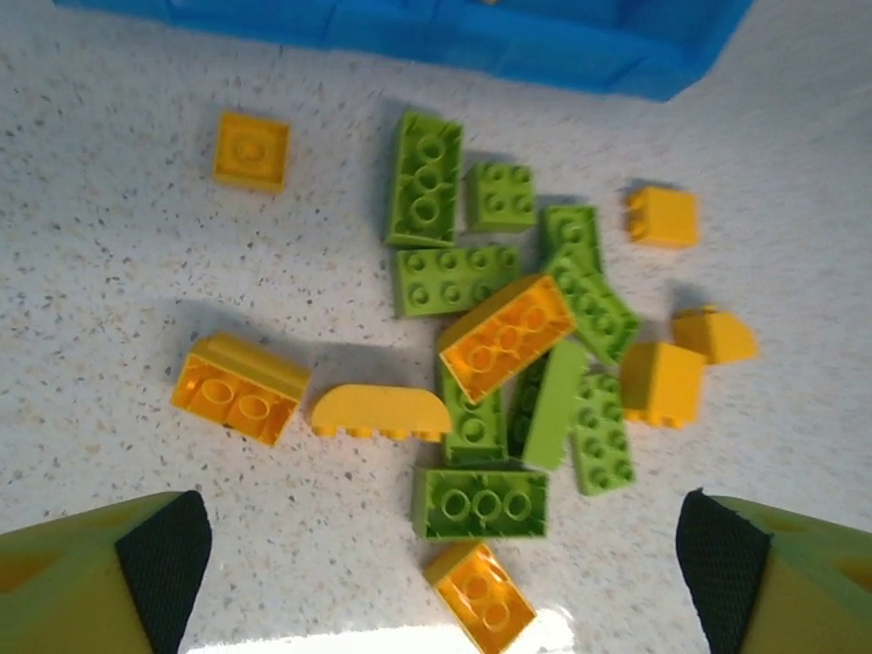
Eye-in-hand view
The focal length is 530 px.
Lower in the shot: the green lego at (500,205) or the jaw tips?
The jaw tips.
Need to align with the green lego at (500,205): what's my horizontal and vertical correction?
Right by 2.8 cm / up by 0.5 cm.
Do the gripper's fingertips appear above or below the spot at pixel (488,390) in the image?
Below.
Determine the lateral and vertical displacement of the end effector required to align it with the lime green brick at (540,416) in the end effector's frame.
Right by 4.6 cm / down by 8.1 cm.
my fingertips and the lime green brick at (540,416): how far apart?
16.8 cm.
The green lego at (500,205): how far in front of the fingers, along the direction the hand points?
20.3 cm.
